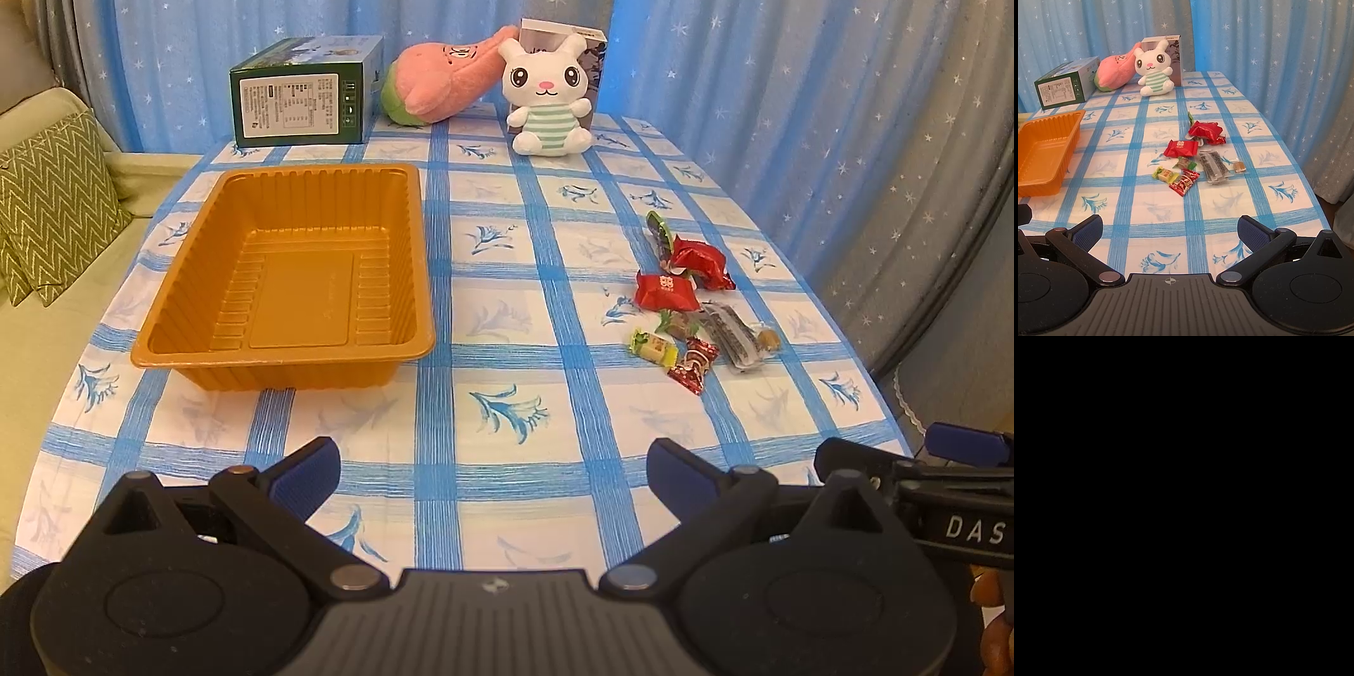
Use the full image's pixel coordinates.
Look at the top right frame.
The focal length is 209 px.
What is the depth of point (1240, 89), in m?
0.89
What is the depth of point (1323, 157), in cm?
103.7
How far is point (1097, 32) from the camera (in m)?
0.86
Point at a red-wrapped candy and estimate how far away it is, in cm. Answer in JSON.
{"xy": [1184, 182], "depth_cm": 37.3}
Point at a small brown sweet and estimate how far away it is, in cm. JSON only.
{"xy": [1238, 167], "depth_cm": 39.1}
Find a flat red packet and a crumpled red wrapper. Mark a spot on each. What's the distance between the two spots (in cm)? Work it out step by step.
Flat red packet: at (1180, 148), depth ≈ 42.6 cm
Crumpled red wrapper: at (1205, 132), depth ≈ 44.7 cm
Gap in the image plane ≈ 6.7 cm
Depth gap = 44.7 − 42.6 = 2.1 cm
Straight-line distance = √(gap in the image plane² + depth gap²) = √(6.7² + 2.1²) = 7.0 cm
